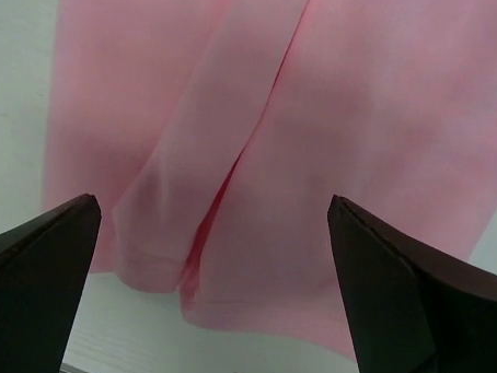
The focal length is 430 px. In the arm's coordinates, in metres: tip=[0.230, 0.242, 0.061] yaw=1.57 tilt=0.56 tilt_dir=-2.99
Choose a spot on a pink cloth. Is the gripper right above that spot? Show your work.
Pink cloth: at (270, 51)
Spot straight below the gripper: (226, 163)
Gap right in the image ≈ 0.018 m
Gap up in the image ≈ 0.049 m
Image right, in the arm's axes = (cos(yaw), sin(yaw)) = (cos(1.57), sin(1.57)) = (0.001, 1.000)
Image up, in the arm's axes = (-sin(yaw), cos(yaw)) = (-1.000, 0.001)
Move = gap right × image right + gap up × image up = 0.018 × (0.001, 1.000) + 0.049 × (-1.000, 0.001) = (-0.049, 0.018) m
New position = tip + move = (0.230, 0.242) + (-0.049, 0.018) = (0.181, 0.260) m
Length of the move = √((-0.049)² + 0.018²) = 0.052 m
Lined up (within 0.02 m)? 0.052 ≥ 0.02, so no
